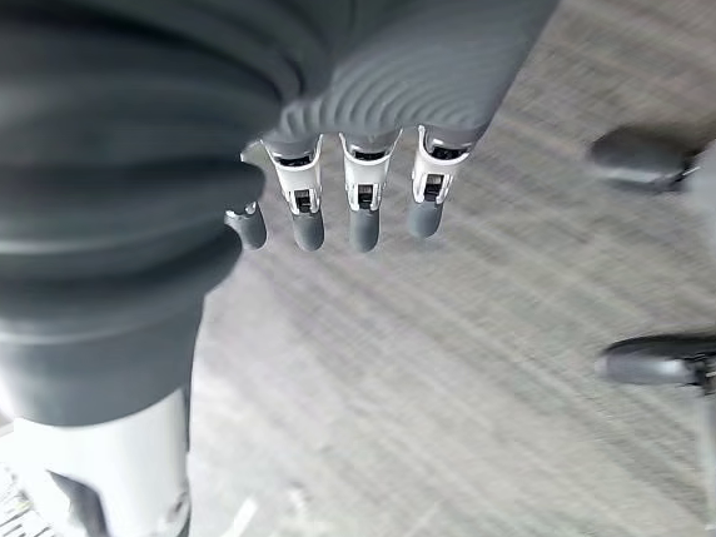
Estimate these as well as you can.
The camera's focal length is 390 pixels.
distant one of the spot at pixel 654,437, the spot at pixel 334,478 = the spot at pixel 334,478
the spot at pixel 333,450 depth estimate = 954 millimetres
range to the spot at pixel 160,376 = 67 millimetres
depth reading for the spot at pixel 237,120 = 64 millimetres
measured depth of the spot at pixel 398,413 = 798 millimetres
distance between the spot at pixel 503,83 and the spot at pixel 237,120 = 72 millimetres
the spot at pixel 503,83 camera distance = 103 millimetres
